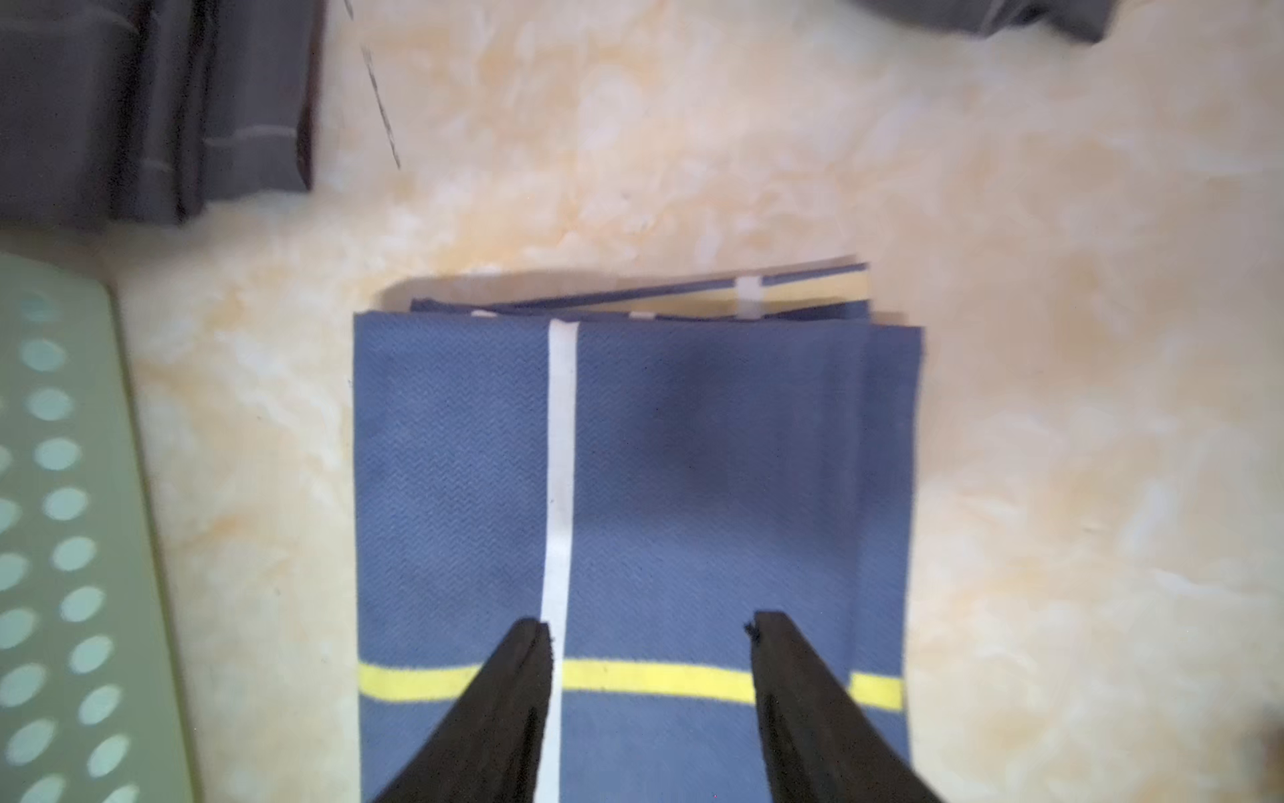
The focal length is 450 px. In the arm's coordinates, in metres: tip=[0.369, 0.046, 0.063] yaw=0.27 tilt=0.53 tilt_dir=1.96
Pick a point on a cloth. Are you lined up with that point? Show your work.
Cloth: at (742, 427)
Spot straight below the gripper: (653, 585)
Offset right in the picture ≈ 0.026 m
Offset up in the picture ≈ 0.046 m
Picture right, in the arm's axes = (cos(yaw), sin(yaw)) = (cos(0.27), sin(0.27)) = (0.964, 0.267)
Picture up, in the arm's axes = (-sin(yaw), cos(yaw)) = (-0.267, 0.964)
Move = offset right · picture right + offset up · picture up = 0.026 · (0.964, 0.267) + 0.046 · (-0.267, 0.964) = (0.013, 0.051) m
Target = tip + move = (0.369, 0.046) + (0.013, 0.051) = (0.382, 0.097) m
Distance to move = √(0.013² + 0.051²) = 0.053 m
Lined up (within 0.02 m)? 0.053 ≥ 0.02, so no
